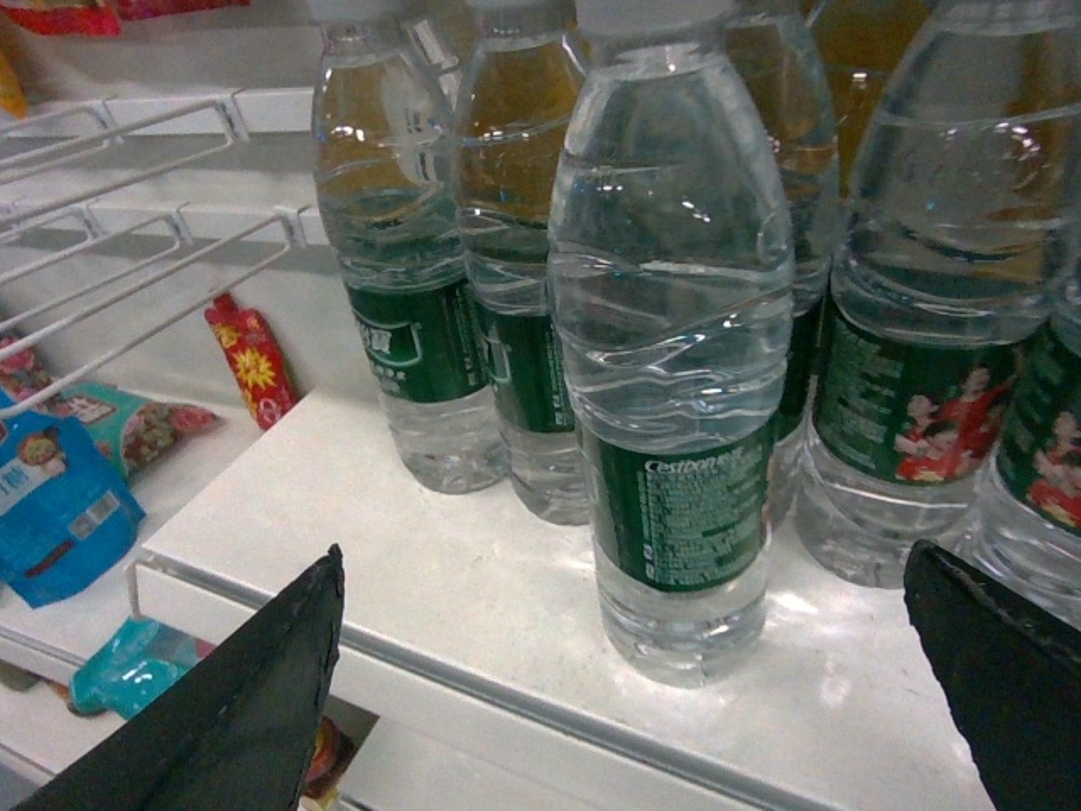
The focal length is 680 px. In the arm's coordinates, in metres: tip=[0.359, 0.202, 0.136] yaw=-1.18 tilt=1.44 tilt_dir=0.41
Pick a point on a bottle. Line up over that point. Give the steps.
Bottle: at (669, 266)
Where the gripper would land: below the image
Gap right in the image ≈ 0.017 m
Gap up in the image ≈ 0.074 m
Image right, in the arm's axes = (cos(yaw), sin(yaw)) = (cos(-1.18), sin(-1.18)) = (0.381, -0.925)
Image up, in the arm's axes = (-sin(yaw), cos(yaw)) = (0.925, 0.381)
Move = gap right · image right + gap up · image up = 0.017 · (0.381, -0.925) + 0.074 · (0.925, 0.381) = (0.075, 0.012) m
Target = tip + move = (0.359, 0.202) + (0.075, 0.012) = (0.434, 0.214) m
Distance to move = √(0.075² + 0.012²) = 0.076 m
Lined up before the move (within 0.02 m)? 0.076 ≥ 0.02, so no
